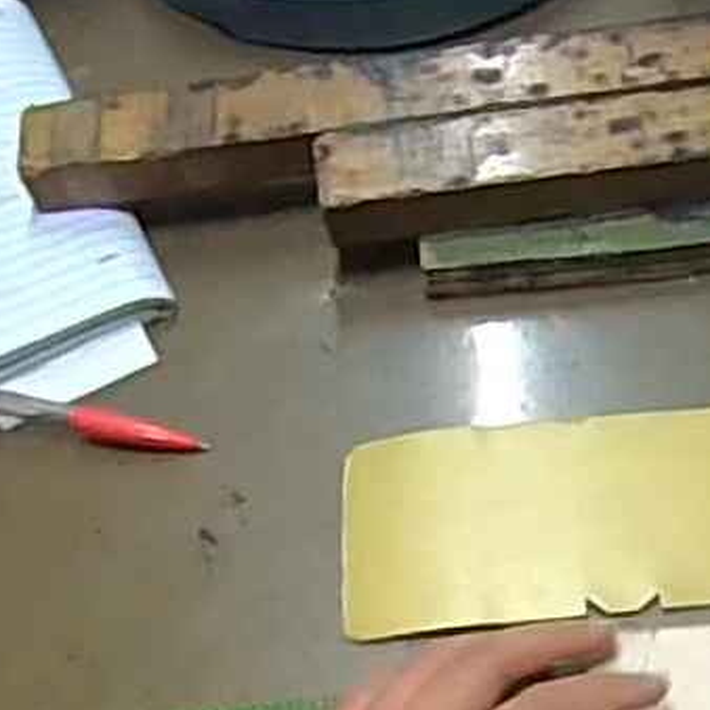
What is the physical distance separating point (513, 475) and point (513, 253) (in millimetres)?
91

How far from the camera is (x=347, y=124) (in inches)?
18.74

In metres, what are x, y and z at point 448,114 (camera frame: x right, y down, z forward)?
(0.037, -0.092, 0.472)

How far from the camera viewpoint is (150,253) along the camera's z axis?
496mm

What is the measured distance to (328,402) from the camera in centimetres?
44.8

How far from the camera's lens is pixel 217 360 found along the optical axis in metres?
0.47

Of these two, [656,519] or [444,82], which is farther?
[444,82]

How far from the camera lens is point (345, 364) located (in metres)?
0.46

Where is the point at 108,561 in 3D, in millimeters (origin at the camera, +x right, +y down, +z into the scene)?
(-83, 71, 422)

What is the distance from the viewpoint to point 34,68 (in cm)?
56.6

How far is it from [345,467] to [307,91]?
0.15m

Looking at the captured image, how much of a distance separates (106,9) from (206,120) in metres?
0.14

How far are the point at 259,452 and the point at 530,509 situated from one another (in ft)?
0.33

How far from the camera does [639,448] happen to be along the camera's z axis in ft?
1.35

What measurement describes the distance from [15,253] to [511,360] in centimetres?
19.9

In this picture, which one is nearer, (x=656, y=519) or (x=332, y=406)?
(x=656, y=519)

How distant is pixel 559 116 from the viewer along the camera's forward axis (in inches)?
17.89

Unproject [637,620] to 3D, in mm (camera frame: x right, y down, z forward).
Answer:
(91, 86, 373)

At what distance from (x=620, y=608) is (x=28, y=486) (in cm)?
21.2

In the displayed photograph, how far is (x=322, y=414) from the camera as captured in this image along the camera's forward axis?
44.5cm
